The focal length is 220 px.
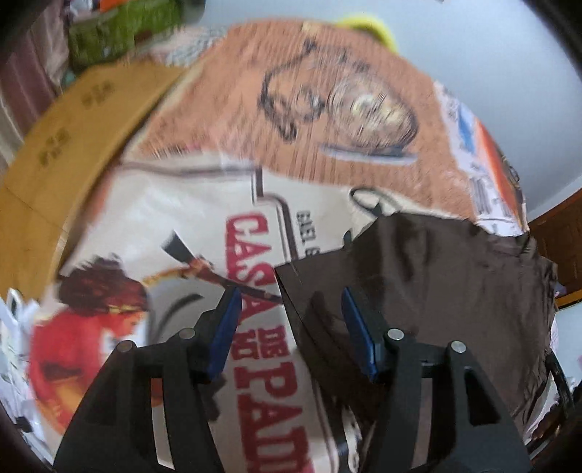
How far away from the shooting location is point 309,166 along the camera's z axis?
0.772 feet

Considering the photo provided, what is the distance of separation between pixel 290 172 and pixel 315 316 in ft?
0.482

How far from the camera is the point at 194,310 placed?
0.135 metres

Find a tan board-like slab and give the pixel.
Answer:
(73, 127)

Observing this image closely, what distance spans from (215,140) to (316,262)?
0.508ft

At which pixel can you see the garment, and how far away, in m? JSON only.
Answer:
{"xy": [437, 291], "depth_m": 0.151}

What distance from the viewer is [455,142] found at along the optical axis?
0.282 metres

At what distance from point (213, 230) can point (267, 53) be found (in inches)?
11.16

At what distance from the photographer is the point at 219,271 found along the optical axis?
0.166 m

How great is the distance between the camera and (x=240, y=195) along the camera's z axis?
206 millimetres

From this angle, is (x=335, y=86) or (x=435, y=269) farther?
(x=335, y=86)

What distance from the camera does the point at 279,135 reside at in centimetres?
23.2

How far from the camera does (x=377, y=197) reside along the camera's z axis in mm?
210

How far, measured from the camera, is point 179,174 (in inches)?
7.43

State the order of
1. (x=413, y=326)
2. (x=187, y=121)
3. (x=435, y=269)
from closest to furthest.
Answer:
(x=413, y=326), (x=435, y=269), (x=187, y=121)

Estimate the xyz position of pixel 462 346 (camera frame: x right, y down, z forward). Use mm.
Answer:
(68, 45, 62)

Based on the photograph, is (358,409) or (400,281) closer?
(358,409)

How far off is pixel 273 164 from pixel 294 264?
10.8 centimetres

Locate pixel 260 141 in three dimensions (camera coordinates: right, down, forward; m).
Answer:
(-0.033, -0.099, 0.222)
